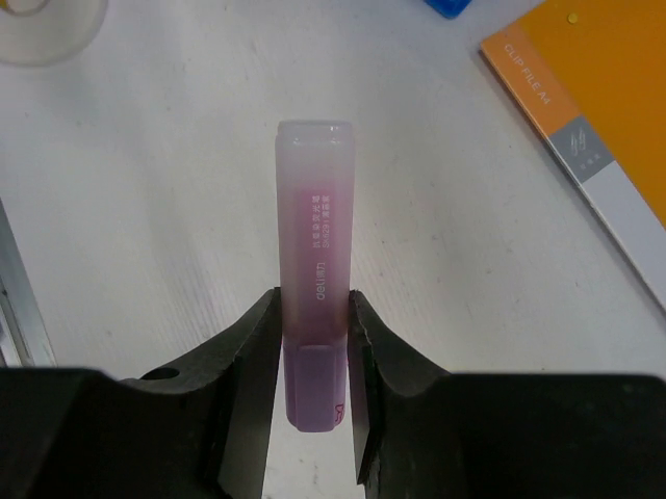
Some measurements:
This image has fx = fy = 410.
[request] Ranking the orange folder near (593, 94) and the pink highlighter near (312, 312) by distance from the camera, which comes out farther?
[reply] the orange folder
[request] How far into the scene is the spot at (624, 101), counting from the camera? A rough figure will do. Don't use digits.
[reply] twelve inches
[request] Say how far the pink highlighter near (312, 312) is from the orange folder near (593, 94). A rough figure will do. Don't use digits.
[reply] twelve inches
